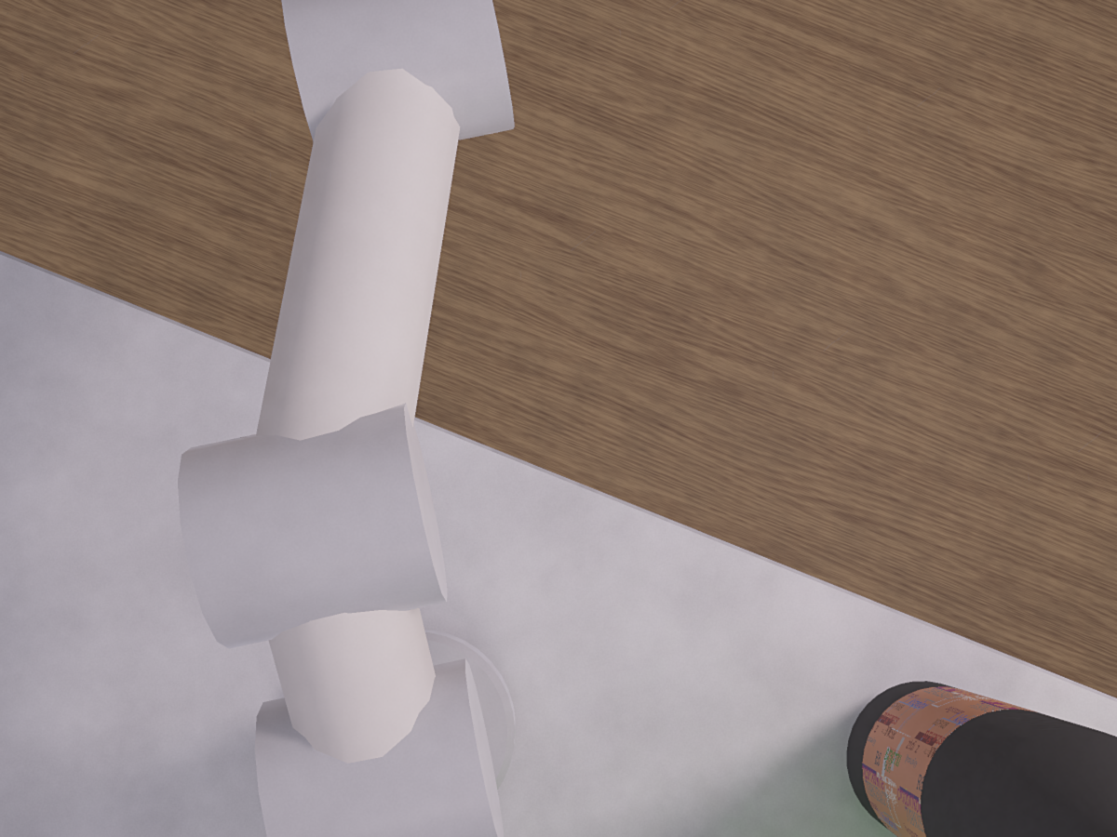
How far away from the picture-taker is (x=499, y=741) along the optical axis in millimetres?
758

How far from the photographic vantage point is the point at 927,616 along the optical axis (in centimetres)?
170.7

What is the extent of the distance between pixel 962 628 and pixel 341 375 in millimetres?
1312

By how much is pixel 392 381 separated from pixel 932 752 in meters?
0.304

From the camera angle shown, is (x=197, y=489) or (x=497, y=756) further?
(x=497, y=756)

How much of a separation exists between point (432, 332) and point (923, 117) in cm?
68.0

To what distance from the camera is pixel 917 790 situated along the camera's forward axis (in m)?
0.647

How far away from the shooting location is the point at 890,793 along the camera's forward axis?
0.695 metres

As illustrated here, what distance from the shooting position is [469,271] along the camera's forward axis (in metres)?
1.743

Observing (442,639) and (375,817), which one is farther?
(442,639)

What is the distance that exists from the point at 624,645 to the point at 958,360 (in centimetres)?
106.8

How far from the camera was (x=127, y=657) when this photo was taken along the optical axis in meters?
0.794

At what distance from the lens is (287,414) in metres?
0.560

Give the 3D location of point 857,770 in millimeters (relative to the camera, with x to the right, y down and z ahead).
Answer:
(164, 194, 767)

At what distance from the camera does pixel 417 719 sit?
1.898 ft

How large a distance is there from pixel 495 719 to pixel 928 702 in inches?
9.01

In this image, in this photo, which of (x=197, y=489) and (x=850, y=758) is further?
(x=850, y=758)

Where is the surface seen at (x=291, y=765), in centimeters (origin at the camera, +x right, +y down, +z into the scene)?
(-10.9, 14.3, 57.3)

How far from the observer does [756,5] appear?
1784mm

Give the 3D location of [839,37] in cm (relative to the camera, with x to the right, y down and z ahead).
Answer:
(35.8, -48.7, 178.1)

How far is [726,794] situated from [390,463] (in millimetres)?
357
